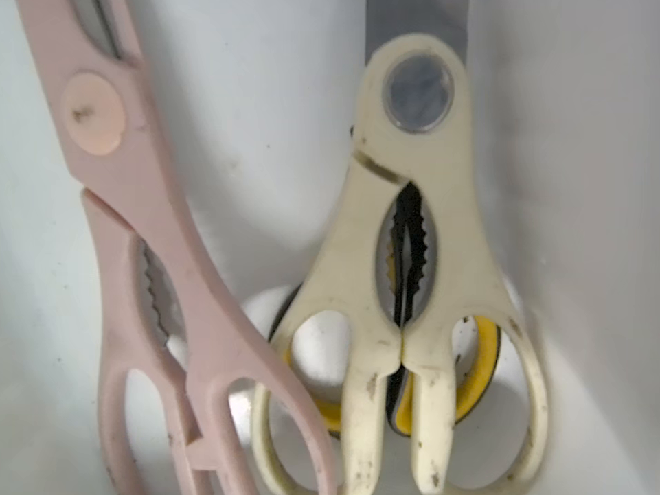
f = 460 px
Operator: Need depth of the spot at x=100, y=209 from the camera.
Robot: 11.9 cm
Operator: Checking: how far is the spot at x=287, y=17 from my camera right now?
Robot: 12.5 cm
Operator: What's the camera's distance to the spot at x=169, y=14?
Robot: 12.3 cm
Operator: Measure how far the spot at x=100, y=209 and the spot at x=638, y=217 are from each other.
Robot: 12.0 cm
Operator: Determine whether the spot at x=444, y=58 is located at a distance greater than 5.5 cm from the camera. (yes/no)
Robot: Yes
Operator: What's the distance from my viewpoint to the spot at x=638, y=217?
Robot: 8.8 cm
